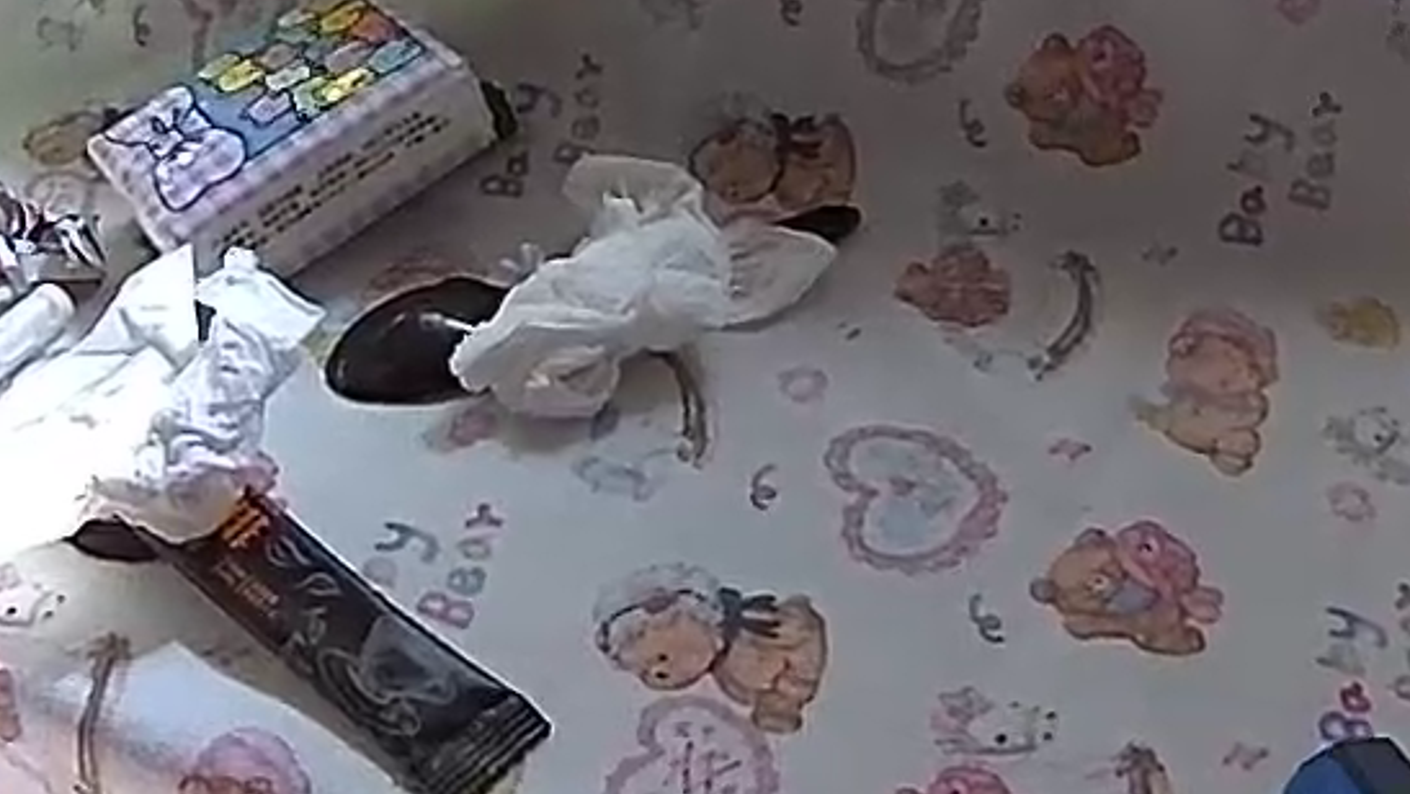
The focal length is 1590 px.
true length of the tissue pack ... 7.3cm
